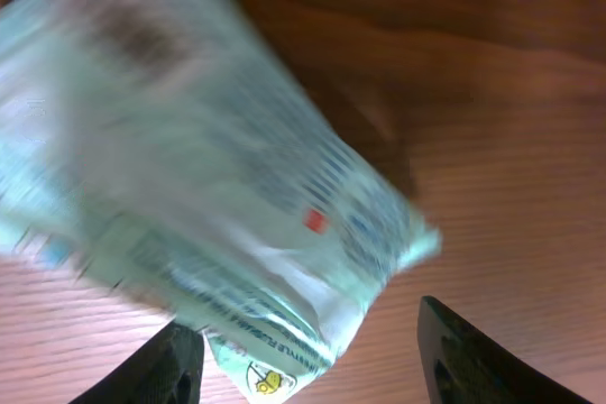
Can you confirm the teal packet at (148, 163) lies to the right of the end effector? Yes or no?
no
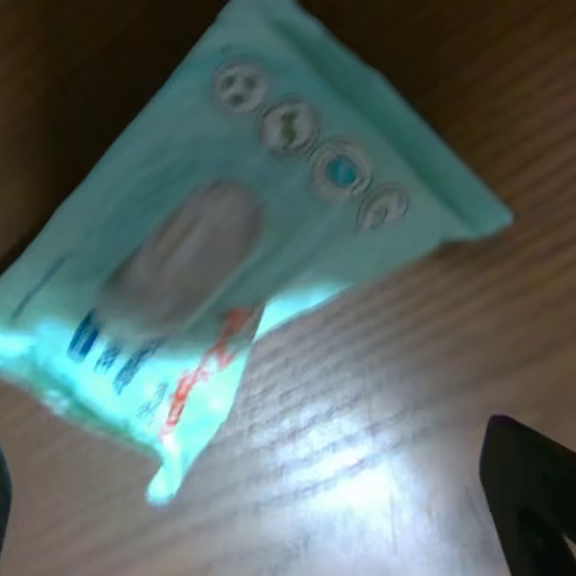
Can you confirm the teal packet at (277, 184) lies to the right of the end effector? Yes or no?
yes
